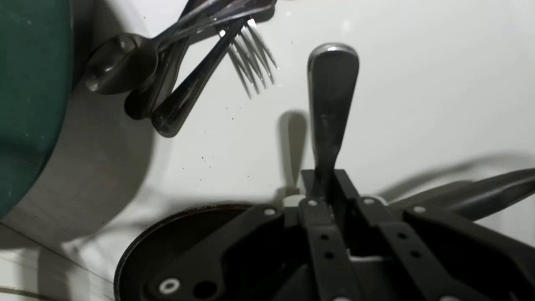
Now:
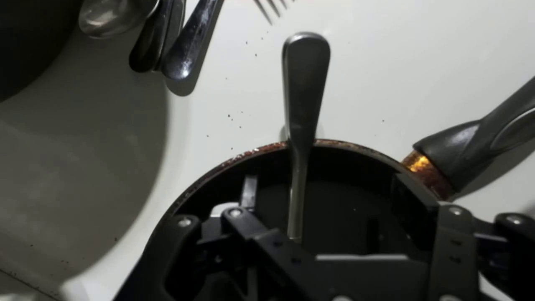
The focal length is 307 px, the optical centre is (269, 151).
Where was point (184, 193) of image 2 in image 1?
[159, 223]
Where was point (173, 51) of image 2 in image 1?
[162, 108]
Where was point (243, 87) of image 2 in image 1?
[217, 140]
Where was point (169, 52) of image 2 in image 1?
[159, 108]
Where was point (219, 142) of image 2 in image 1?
[192, 174]
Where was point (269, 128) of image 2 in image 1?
[233, 171]
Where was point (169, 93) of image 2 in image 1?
[156, 134]
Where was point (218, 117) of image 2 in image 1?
[194, 157]
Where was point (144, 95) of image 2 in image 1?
[134, 132]
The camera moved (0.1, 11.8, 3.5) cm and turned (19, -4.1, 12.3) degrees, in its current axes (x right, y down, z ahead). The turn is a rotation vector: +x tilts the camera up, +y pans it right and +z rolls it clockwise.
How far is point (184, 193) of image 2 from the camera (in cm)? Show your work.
Match in image 1: (159, 223)
Lens distortion: small
With the camera's turn undone = (159, 223) rotated by (-19, 4.1, -12.3) degrees = (200, 365)
Shift in y = 365 - 193 = 172 px
Pixels from centre = 365 - 151 = 214 px
Depth = (focal length * move down - pixels from centre * move ahead) / shift = (307 * 11.8 - 214 * 3.5) / 172 = (3622.6 - 749) / 172 = 2873.6 / 172 = 16.7 cm
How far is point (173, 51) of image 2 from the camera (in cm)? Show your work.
Match in image 1: (162, 108)
Lens distortion: small
With the camera's turn undone = (162, 108) rotated by (-19, 4.1, -12.3) degrees = (189, 232)
Shift in y = 232 - 51 = 181 px
Pixels from centre = 232 - 151 = 81 px
Depth = (focal length * move down - pixels from centre * move ahead) / shift = (307 * 11.8 - 81 * 3.5) / 181 = (3622.6 - 283.5) / 181 = 3339.1 / 181 = 18.4 cm
